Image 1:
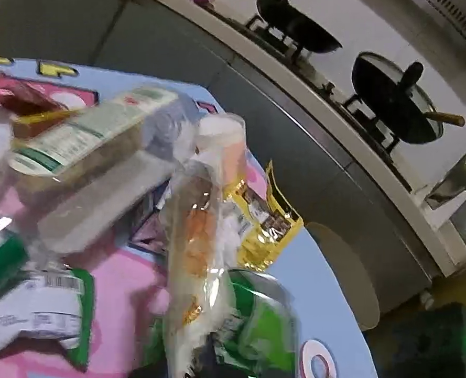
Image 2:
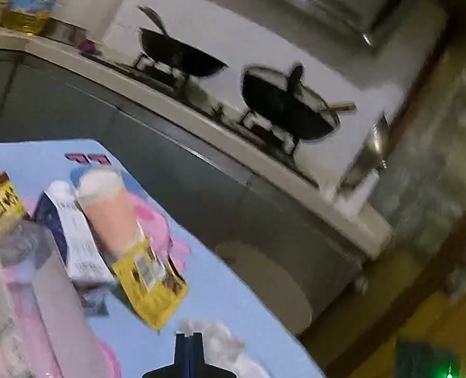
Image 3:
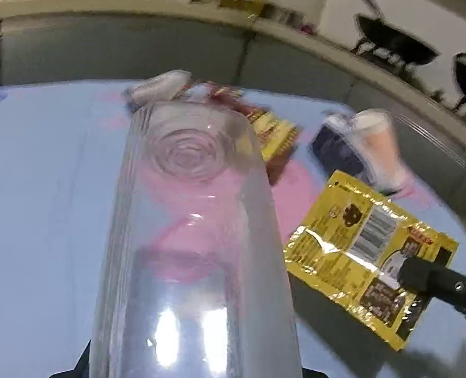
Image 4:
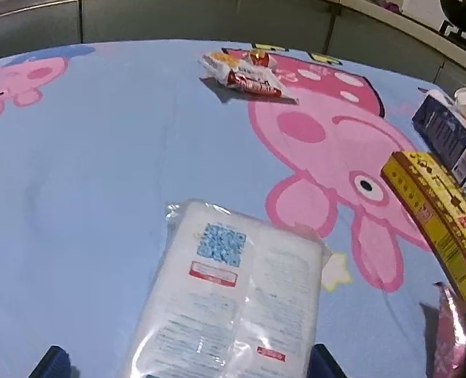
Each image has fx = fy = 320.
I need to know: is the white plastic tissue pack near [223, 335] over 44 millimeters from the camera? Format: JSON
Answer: {"value": true}
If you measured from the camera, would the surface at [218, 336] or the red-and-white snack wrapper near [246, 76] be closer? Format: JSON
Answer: {"value": "surface at [218, 336]"}
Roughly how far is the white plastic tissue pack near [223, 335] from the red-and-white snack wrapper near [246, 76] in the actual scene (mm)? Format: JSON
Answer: {"value_mm": 242}
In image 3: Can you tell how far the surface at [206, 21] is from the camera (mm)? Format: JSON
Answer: {"value_mm": 862}
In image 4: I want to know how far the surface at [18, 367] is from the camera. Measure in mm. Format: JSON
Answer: {"value_mm": 93}
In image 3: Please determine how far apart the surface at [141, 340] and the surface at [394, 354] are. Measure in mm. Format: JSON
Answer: {"value_mm": 216}
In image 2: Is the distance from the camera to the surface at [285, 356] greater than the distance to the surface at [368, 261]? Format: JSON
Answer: {"value": false}
